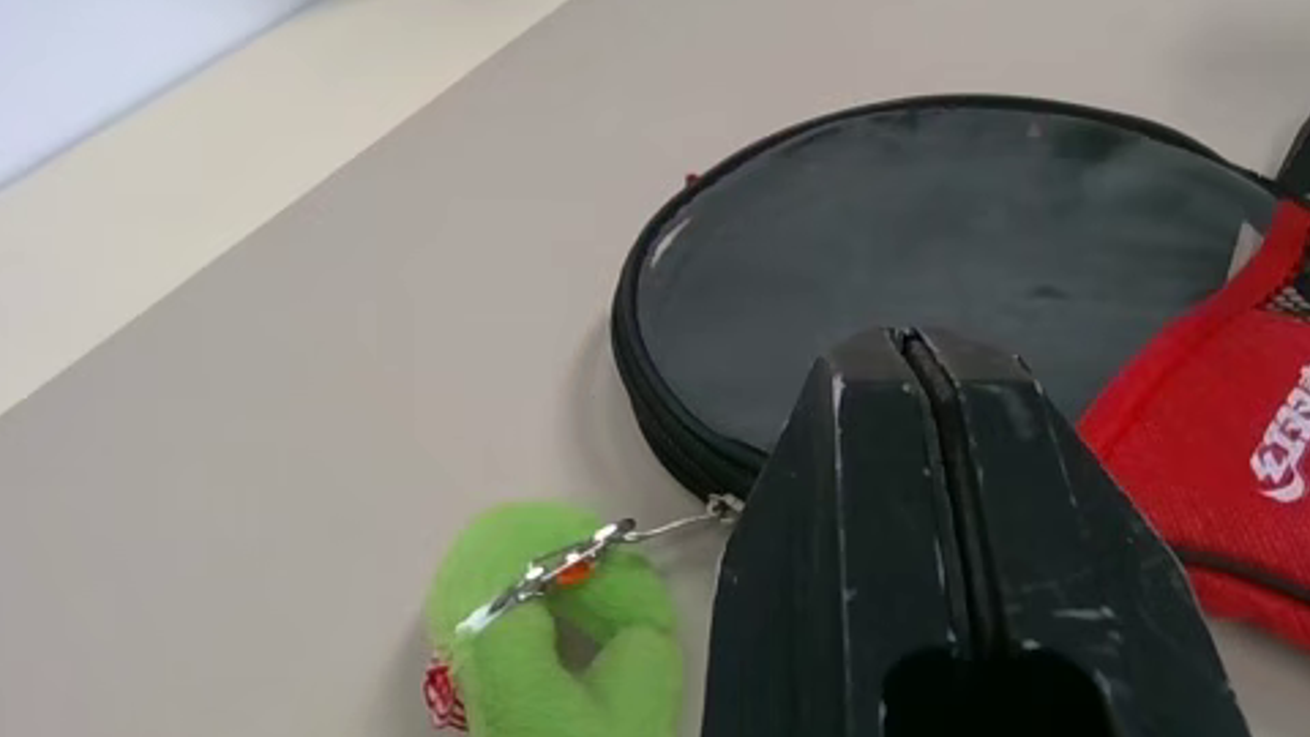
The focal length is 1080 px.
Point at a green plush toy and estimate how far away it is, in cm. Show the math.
Location: (555, 732)
Opposite edges: (452, 673), (673, 622)
Size in the image = √((673 − 452)² + (673 − 622)²) = 227 px
Real size ≈ 4.4 cm
Depth = focal length × real size ÷ size in the image = 1080 × 4.4 ÷ 227 = 20.9 cm
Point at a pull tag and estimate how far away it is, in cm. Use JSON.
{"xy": [560, 569], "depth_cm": 22.4}
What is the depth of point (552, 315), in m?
0.354
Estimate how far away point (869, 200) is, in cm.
32.8
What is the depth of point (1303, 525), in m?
0.205
